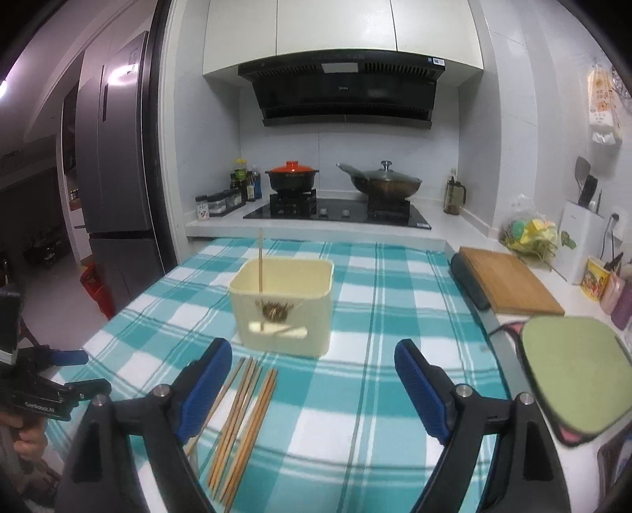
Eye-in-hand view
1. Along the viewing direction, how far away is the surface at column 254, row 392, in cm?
about 32.7 centimetres
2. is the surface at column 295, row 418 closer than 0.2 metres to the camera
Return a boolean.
false
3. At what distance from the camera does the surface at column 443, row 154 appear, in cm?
about 105.9 centimetres
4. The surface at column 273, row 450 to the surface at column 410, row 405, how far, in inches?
about 7.8 inches
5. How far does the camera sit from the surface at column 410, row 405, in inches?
about 11.6 inches
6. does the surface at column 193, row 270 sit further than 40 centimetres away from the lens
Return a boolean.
true
